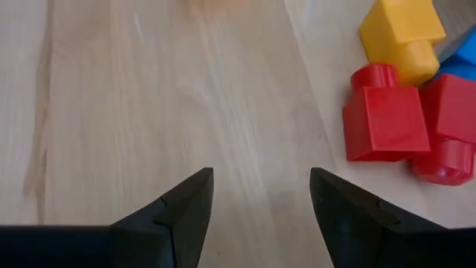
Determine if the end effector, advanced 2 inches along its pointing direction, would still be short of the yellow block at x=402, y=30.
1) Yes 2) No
1
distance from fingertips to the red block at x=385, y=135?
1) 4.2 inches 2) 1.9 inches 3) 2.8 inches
3
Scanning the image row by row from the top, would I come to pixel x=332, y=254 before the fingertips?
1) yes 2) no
2
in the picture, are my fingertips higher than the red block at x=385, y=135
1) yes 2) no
2
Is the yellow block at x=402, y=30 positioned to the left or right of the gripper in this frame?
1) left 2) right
2
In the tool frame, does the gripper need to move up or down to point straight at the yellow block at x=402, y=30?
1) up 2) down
1
